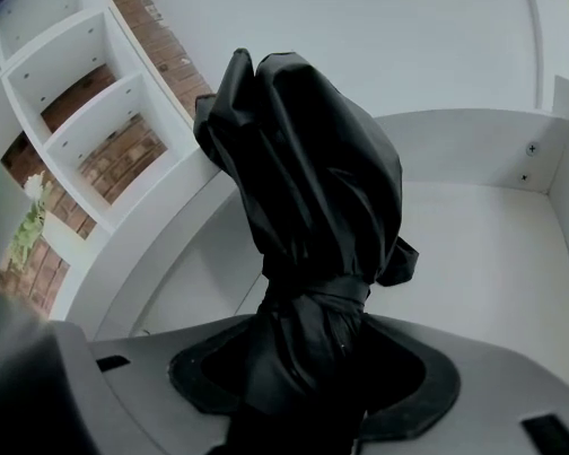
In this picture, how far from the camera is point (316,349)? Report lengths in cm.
roughly 7.5 cm
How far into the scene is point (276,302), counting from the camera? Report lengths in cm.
roughly 9.4 cm
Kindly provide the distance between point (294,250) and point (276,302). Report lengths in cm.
roughly 3.3 cm
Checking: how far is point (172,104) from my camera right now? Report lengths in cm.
roughly 31.8 cm
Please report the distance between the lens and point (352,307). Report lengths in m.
roughly 0.084 m
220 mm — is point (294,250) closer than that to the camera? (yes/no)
yes
